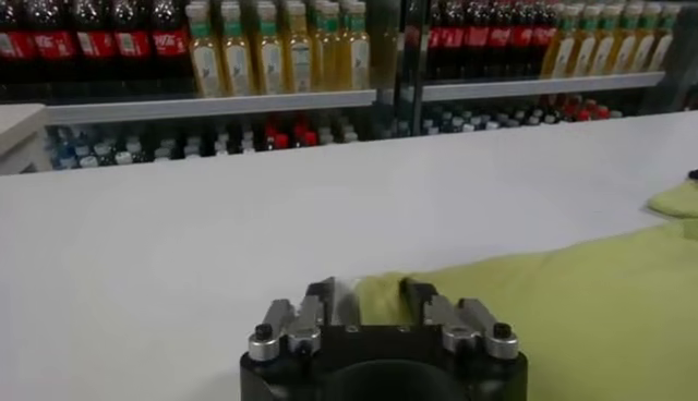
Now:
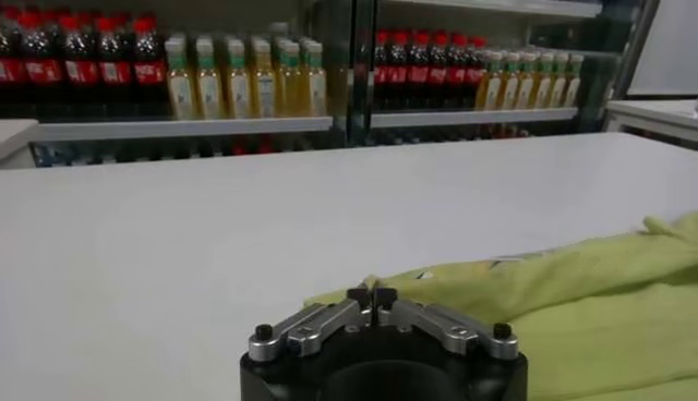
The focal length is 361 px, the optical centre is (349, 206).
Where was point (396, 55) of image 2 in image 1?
[452, 13]
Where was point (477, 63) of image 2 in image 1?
[548, 21]
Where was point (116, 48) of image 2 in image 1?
[131, 15]
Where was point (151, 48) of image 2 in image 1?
[170, 14]
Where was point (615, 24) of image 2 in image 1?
out of view
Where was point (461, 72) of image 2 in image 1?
[528, 32]
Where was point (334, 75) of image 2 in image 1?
[378, 40]
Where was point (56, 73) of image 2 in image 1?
[67, 47]
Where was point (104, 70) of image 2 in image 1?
[119, 41]
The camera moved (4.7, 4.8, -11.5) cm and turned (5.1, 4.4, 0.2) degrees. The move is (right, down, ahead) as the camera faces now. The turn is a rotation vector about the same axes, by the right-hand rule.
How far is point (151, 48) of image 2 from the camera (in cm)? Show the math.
In image 1: (170, 14)
Lens distortion: small
With the camera's turn undone = (170, 14) rotated by (-5.1, -4.4, -0.2) degrees = (142, 47)
Shift in x = 142 − 151 = -9 px, too small to triangulate
Depth ≈ 87.3 cm
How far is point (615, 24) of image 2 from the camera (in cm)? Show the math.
In image 1: out of view, so can't triangulate
Depth ≈ 123.3 cm
